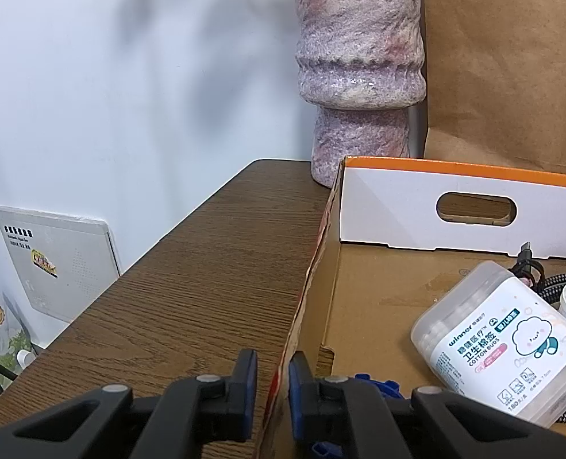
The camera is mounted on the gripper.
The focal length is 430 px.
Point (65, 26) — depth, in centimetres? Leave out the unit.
61.7
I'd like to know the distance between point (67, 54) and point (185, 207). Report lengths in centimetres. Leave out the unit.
35.4
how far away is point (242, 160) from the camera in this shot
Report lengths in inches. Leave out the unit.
24.6
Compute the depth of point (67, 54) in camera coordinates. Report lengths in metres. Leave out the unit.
0.645
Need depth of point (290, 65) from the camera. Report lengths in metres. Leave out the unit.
0.532
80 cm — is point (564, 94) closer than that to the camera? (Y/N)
Y
